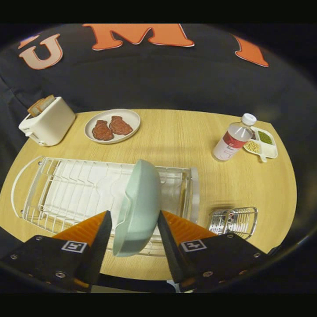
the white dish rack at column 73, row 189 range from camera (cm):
34.6
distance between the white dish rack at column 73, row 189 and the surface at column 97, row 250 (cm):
32.9
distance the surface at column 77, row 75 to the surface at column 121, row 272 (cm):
77.3
